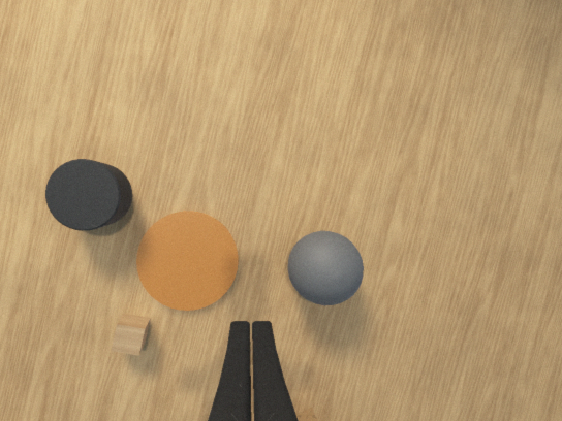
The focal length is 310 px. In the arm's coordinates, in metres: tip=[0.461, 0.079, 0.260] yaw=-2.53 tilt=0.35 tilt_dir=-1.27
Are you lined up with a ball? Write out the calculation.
Ball: pixel (325, 267)
Spot straight below the gripper: (228, 247)
Error right in the picture ≈ 0.071 m
Error up in the picture ≈ -0.008 m
Picture right, in the arm's axes = (cos(yaw), sin(yaw)) = (cos(-2.53), sin(-2.53)) = (-0.819, -0.574)
Picture up, in the arm's axes = (-sin(yaw), cos(yaw)) = (0.574, -0.819)
Move = error right * picture right + error up * picture up = 0.071 * (-0.819, -0.574) + (-0.008) * (0.574, -0.819) = (-0.063, -0.034) m
New position = tip + move = (0.461, 0.079) + (-0.063, -0.034) = (0.398, 0.045) m
Length of the move = sqrt((-0.063)^2 + (-0.034)^2) = 0.072 m
Lined up (within 0.02 m)? 0.072 >= 0.02, so no
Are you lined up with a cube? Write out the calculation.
Cube: pixel (130, 334)
Spot straight below the gripper: (228, 247)
Error right in the picture ≈ -0.085 m
Error up in the picture ≈ -0.067 m
Picture right, in the arm's axes = (cos(yaw), sin(yaw)) = (cos(-2.53), sin(-2.53)) = (-0.819, -0.574)
Picture up, in the arm's axes = (-sin(yaw), cos(yaw)) = (0.574, -0.819)
Move = error right * picture right + error up * picture up = -0.085 * (-0.819, -0.574) + (-0.067) * (0.574, -0.819) = (0.031, 0.104) m
New position = tip + move = (0.461, 0.079) + (0.031, 0.104) = (0.492, 0.183) m
Length of the move = sqrt(0.031^2 + 0.104^2) = 0.109 m
Lined up (within 0.02 m)? 0.109 >= 0.02, so no
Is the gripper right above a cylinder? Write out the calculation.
Cylinder: pixel (88, 194)
Spot straight below the gripper: (228, 247)
Error right in the picture ≈ -0.108 m
Error up in the picture ≈ 0.051 m
Picture right, in the arm's axes = (cos(yaw), sin(yaw)) = (cos(-2.53), sin(-2.53)) = (-0.819, -0.574)
Picture up, in the arm's axes = (-sin(yaw), cos(yaw)) = (0.574, -0.819)
Move = error right * picture right + error up * picture up = -0.108 * (-0.819, -0.574) + 0.051 * (0.574, -0.819) = (0.118, 0.020) m
New position = tip + move = (0.461, 0.079) + (0.118, 0.020) = (0.579, 0.099) m
Length of the move = sqrt(0.118^2 + 0.020^2) = 0.120 m
Lined up (within 0.02 m)? 0.120 >= 0.02, so no
